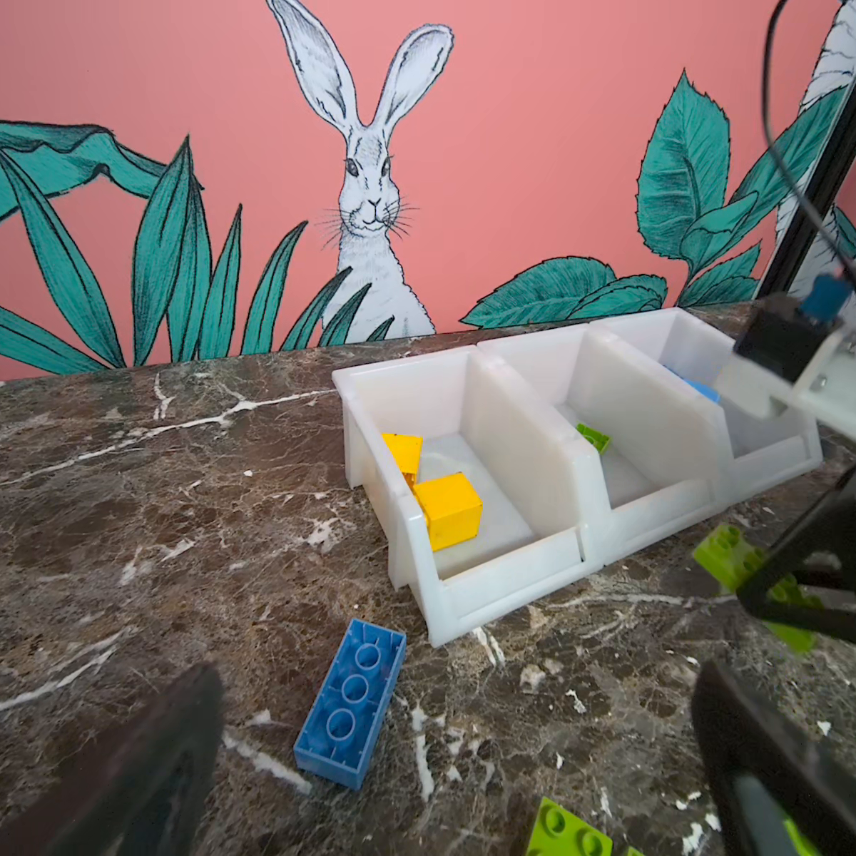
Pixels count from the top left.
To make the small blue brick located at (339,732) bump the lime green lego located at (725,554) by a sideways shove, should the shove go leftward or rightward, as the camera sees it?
rightward
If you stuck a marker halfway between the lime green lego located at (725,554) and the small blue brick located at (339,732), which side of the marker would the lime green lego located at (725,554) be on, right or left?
right
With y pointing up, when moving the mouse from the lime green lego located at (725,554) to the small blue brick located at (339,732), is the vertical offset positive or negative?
negative
